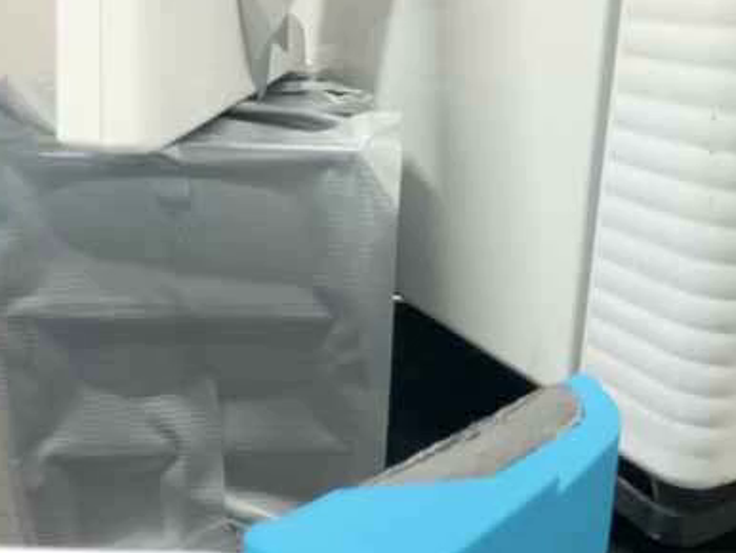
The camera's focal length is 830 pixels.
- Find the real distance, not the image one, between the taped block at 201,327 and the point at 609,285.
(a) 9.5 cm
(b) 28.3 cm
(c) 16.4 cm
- a
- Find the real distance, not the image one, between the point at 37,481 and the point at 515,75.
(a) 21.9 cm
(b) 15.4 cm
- b
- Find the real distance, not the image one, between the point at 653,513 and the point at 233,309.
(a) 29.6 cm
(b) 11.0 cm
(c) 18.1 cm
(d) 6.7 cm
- b
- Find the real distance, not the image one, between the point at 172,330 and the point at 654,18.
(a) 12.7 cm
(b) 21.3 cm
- a
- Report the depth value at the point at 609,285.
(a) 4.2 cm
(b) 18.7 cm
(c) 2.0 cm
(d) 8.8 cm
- b
